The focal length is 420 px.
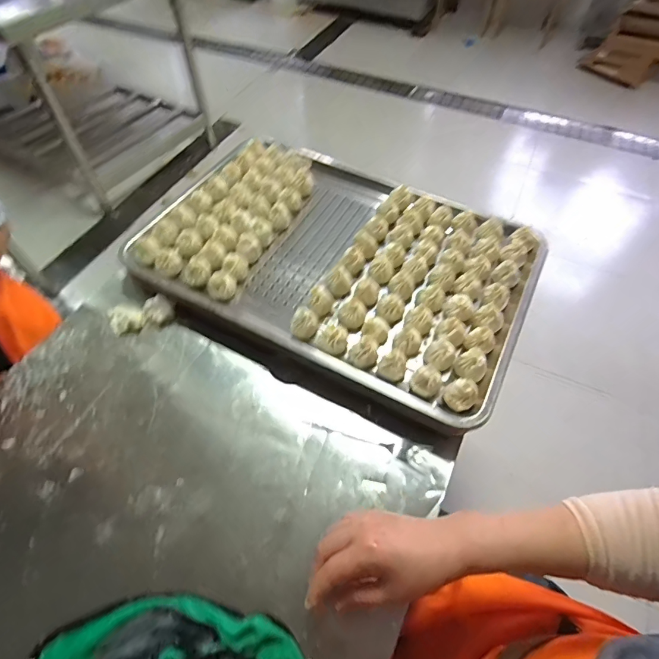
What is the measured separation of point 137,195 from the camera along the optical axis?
194.5 cm

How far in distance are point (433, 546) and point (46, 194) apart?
2.271m

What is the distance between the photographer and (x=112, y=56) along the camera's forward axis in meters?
2.184

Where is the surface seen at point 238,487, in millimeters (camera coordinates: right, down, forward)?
(-112, 193, 508)

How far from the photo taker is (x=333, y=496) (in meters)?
0.501

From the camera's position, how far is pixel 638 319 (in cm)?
165.3

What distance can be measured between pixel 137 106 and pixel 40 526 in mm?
2565

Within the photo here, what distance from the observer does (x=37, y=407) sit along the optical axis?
1.835ft

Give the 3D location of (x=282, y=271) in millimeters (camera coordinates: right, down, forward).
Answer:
(-75, -92, 658)

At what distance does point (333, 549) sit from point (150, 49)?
2464mm

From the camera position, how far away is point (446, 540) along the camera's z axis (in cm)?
37.4

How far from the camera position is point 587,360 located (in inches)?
64.96

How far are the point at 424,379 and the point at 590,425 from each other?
1.213 m

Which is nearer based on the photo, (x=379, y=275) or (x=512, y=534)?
(x=512, y=534)

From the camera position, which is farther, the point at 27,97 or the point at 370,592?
the point at 27,97

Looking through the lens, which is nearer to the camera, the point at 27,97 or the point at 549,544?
the point at 549,544

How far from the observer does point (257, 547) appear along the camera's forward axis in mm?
471

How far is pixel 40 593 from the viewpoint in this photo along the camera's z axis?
1.441ft

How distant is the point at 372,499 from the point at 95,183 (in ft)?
6.248

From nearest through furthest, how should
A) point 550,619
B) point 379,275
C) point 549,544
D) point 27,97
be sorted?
point 549,544
point 550,619
point 379,275
point 27,97

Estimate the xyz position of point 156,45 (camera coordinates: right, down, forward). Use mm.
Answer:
(-838, -1373, 2011)

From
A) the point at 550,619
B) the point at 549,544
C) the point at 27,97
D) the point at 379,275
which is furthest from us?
the point at 27,97

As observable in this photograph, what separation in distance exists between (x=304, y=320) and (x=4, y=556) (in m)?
0.434
